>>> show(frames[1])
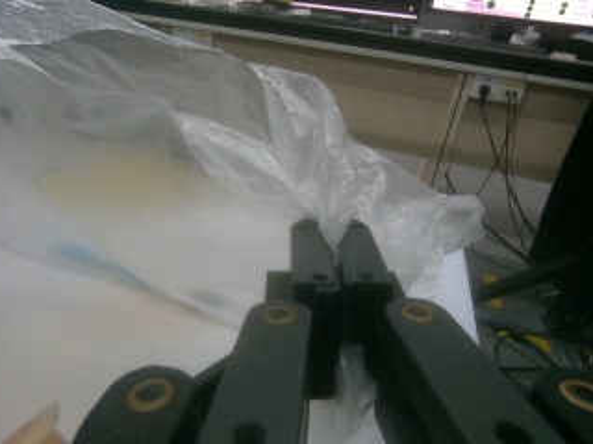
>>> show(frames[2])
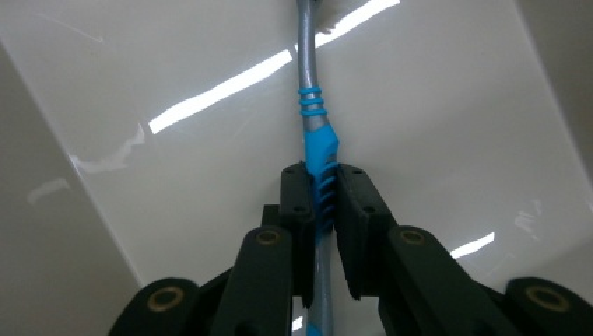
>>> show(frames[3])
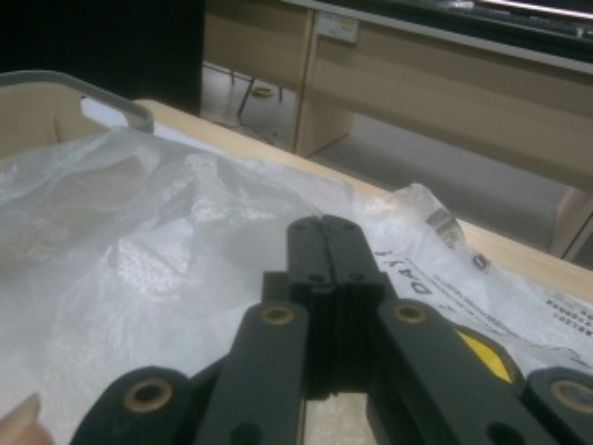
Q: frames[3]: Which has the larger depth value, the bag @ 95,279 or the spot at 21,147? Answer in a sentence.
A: Between the bag @ 95,279 and the spot at 21,147, the object deeper in the scene is the spot at 21,147.
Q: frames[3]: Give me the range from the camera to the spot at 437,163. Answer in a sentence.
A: In camera coordinates, the spot at 437,163 has a depth of 7.4 ft.
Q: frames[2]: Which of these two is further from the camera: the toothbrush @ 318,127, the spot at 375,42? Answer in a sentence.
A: Between the spot at 375,42 and the toothbrush @ 318,127, the one that lies farther from the camera is the spot at 375,42.
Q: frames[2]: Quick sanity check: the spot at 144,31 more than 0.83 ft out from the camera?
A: No
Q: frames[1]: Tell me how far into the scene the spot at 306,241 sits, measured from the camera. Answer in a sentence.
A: From the lens, the spot at 306,241 is about 0.3 ft away.
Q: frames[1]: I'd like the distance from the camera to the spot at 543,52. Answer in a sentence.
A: From where the picture was taken, the spot at 543,52 is about 4.8 ft away.
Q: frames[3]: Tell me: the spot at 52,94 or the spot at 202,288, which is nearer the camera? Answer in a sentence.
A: For the spot at 52,94 versus the spot at 202,288, closer to the camera is the spot at 202,288.
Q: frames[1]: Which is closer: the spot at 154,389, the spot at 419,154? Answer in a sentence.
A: Comparing the spot at 154,389 with the spot at 419,154, the nearer to the camera is the spot at 154,389.
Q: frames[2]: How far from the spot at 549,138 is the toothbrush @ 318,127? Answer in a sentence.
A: Going straight from the toothbrush @ 318,127 to the spot at 549,138 covers 0.3 ft.
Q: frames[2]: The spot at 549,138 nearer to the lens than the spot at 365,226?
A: No
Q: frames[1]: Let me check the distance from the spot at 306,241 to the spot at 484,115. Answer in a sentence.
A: The distance from the spot at 306,241 to the spot at 484,115 is 5.4 ft.
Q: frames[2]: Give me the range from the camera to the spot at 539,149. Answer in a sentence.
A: In camera coordinates, the spot at 539,149 has a depth of 0.4 ft.
